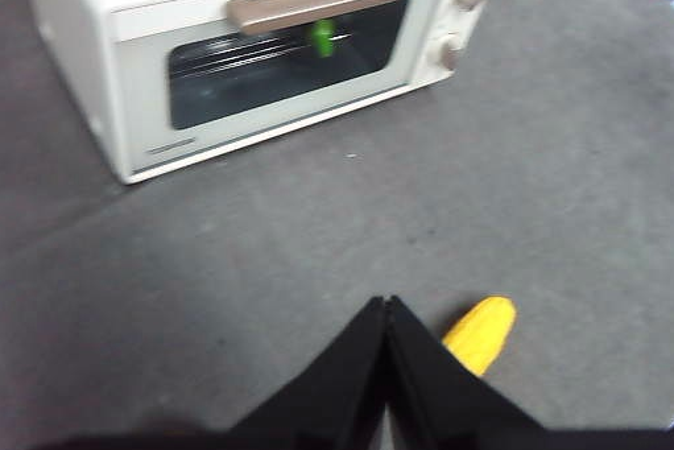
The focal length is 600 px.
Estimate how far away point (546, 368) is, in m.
0.517
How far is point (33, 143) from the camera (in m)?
0.538
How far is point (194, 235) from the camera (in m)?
0.519
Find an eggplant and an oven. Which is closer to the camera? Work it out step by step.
Eggplant: at (323, 38), depth: about 51.7 cm
Oven: at (255, 12), depth: about 40.7 cm
Comparison: 40.7 < 51.7
Closer to the camera: oven
